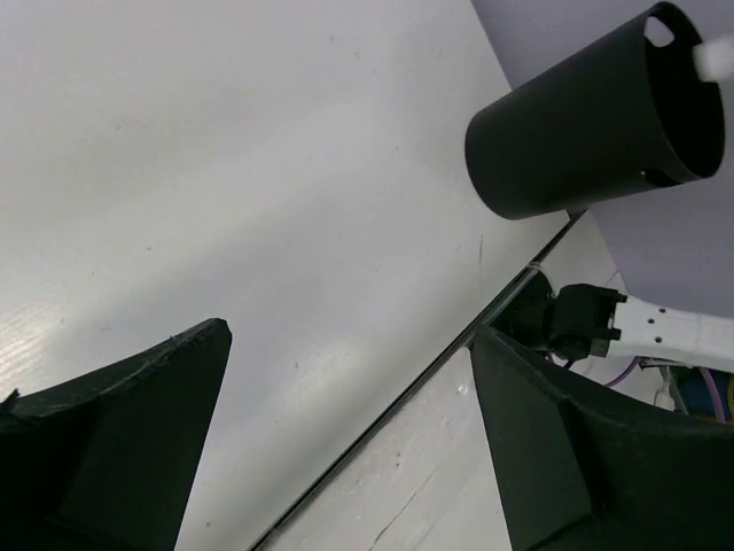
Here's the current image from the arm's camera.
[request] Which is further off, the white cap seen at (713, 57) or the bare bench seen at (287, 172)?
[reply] The white cap.
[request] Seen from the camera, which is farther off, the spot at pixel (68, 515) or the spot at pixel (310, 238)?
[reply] The spot at pixel (310, 238).
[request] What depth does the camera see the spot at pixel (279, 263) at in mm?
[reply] 458 mm.
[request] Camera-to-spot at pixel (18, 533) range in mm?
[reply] 67 mm.
